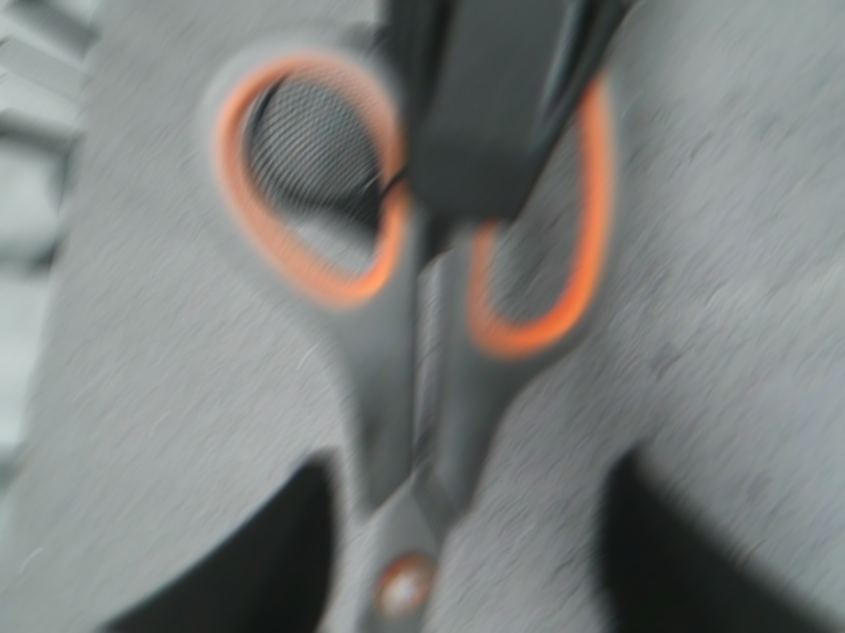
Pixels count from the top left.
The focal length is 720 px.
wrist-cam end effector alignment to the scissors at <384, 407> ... 0.015 meters to the left and 0.007 meters up
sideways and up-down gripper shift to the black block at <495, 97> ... 0.004 meters to the right and 0.062 meters up
